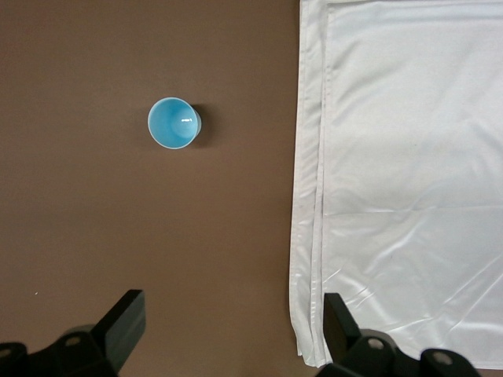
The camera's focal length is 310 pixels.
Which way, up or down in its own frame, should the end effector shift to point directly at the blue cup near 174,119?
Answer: Up
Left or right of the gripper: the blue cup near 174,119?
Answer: Left
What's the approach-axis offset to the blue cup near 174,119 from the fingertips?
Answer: 15.1 inches
